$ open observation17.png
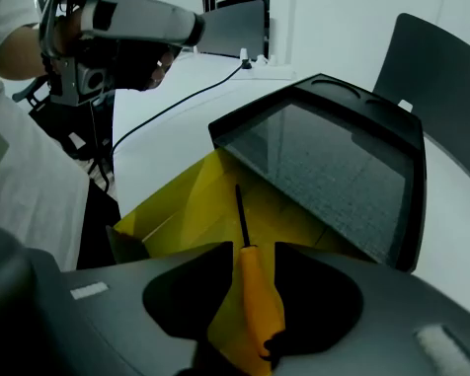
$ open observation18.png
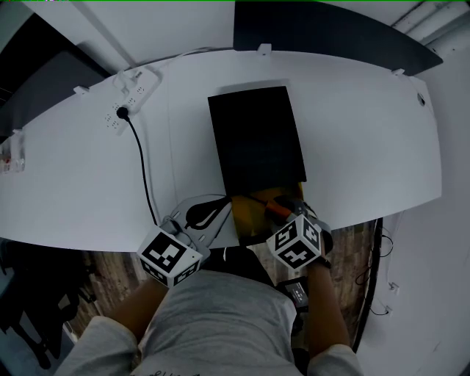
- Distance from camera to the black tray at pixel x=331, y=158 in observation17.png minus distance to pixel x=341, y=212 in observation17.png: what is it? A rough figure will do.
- Relative to the camera, the black tray at pixel x=331, y=158 in observation17.png is deeper than pixel x=341, y=212 in observation17.png by 0.03 m.
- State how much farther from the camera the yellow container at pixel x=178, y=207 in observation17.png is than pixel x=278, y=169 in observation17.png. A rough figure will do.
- Measured from the camera, the yellow container at pixel x=178, y=207 in observation17.png sits behind pixel x=278, y=169 in observation17.png by 0.05 m.
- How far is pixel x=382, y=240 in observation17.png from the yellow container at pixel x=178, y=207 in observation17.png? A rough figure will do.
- Pixel x=382, y=240 in observation17.png and the yellow container at pixel x=178, y=207 in observation17.png sit about 0.20 m from each other.
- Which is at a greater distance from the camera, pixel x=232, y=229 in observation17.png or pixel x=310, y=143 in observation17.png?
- Comparing how far pixel x=232, y=229 in observation17.png and pixel x=310, y=143 in observation17.png are from the camera, the farther is pixel x=232, y=229 in observation17.png.
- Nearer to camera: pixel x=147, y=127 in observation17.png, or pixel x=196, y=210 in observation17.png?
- From the camera's viewpoint, the closer of pixel x=147, y=127 in observation17.png and pixel x=196, y=210 in observation17.png is pixel x=196, y=210 in observation17.png.
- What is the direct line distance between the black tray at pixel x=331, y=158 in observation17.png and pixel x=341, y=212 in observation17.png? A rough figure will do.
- The actual distance between the black tray at pixel x=331, y=158 in observation17.png and pixel x=341, y=212 in observation17.png is close to 0.06 m.
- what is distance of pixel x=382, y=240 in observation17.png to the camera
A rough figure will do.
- The camera sees pixel x=382, y=240 in observation17.png at a depth of 0.08 m.
